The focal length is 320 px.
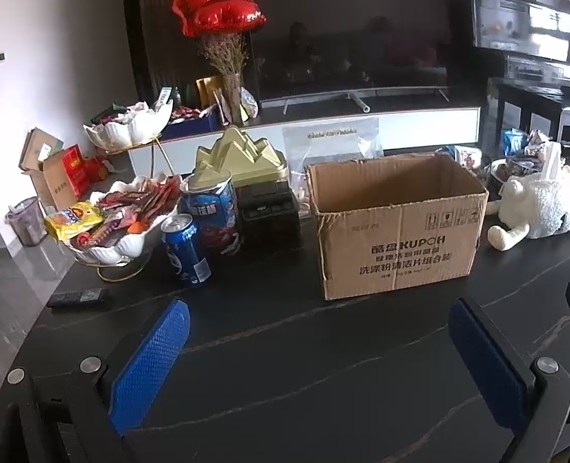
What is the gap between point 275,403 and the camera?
32.5cm

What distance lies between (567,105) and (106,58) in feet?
13.30

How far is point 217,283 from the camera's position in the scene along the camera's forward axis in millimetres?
515

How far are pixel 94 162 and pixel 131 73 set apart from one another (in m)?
1.53

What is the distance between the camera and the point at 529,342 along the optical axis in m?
0.30

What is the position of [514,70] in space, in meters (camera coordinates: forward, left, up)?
(1.124, -1.155, 0.816)

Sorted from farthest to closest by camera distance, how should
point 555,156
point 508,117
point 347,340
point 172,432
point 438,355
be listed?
point 508,117
point 555,156
point 347,340
point 438,355
point 172,432

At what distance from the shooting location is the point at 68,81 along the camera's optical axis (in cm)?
212.8

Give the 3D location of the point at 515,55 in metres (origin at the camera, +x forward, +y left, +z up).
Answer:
(1.067, -1.139, 0.876)

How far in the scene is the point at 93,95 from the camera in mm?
2511

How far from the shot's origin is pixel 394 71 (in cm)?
157.7

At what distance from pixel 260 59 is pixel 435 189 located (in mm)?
1432

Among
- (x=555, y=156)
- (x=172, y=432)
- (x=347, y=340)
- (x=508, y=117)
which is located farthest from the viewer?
(x=508, y=117)

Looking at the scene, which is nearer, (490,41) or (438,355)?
(438,355)

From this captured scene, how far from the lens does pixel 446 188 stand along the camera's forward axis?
47.1 centimetres

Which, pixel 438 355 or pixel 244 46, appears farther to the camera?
pixel 244 46

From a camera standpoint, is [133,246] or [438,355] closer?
[438,355]

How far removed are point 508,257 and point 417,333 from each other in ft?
0.78

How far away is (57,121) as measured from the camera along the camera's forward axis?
2067mm

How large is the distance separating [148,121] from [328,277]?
1.396 feet

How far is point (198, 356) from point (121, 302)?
0.21m

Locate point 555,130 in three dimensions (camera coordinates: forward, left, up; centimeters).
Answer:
(122.4, -153.4, 55.8)

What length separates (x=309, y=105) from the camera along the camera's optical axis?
1.65 metres
